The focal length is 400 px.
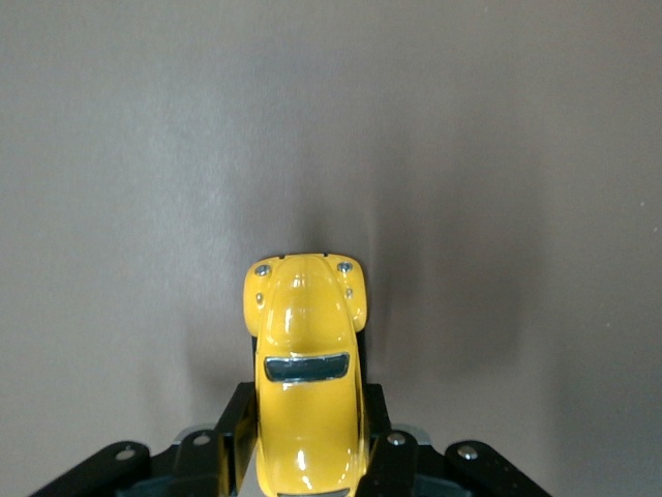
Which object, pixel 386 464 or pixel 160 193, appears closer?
pixel 386 464

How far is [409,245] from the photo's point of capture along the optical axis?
0.559 feet

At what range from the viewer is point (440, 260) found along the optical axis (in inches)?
6.77

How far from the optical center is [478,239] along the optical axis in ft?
0.565

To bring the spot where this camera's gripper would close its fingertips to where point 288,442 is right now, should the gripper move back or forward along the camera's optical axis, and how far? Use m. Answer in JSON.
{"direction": "back", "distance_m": 0.031}

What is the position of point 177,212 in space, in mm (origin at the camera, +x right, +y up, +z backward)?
(-64, 16, -163)

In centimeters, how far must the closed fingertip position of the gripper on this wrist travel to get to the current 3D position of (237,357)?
3.6

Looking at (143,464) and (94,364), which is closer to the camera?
(143,464)

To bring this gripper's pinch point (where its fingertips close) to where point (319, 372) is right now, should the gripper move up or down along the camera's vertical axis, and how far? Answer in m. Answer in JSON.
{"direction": "up", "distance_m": 0.022}

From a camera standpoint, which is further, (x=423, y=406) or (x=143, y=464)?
(x=423, y=406)

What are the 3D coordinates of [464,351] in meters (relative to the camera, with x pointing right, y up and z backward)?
(0.058, -0.043, -0.176)

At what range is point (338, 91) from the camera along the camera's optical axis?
0.163 metres

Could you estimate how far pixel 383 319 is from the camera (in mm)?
172

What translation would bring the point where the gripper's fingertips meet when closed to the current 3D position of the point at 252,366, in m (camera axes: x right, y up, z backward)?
(-0.024, 0.014, -0.006)

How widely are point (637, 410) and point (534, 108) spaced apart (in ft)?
0.478

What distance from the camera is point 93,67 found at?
0.156 metres

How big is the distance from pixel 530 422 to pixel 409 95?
0.506 ft

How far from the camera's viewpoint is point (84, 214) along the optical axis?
16.1 cm

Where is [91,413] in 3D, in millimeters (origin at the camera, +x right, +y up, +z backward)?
(-102, -68, -167)

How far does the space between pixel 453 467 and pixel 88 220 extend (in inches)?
6.23

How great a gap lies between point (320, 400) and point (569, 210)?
0.133m

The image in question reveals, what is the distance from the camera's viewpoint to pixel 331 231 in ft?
0.550

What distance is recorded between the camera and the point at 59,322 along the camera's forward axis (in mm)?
163

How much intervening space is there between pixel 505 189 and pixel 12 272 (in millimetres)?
207

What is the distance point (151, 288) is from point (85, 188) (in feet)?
0.156
